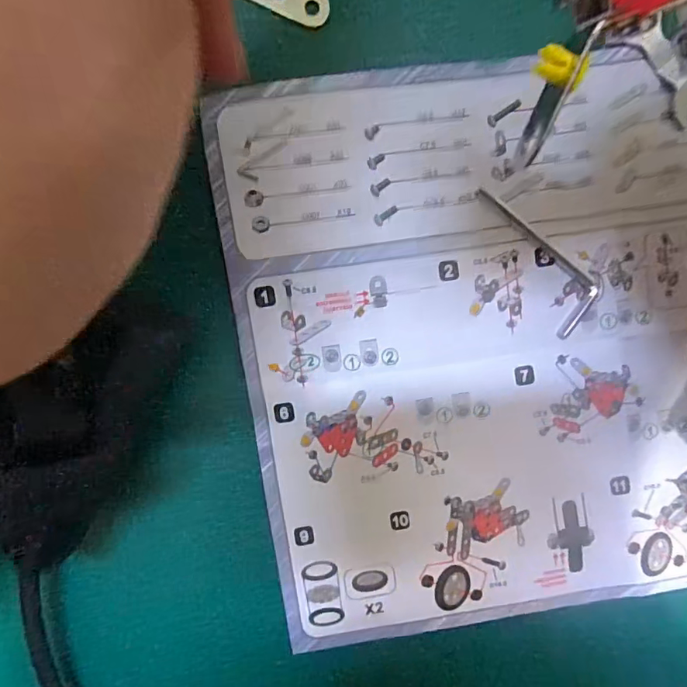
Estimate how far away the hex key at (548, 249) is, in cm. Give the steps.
Opposite edges: (481, 187), (566, 338)
True span ~ 5.3 cm
Span in the image = sqrt((566 - 481)**2 + (338 - 187)**2) = 173 px
Focal length ~ 490 px
Distance = focal length * true span / span in the image = 490 * 5.3 / 173 = 15.0 cm
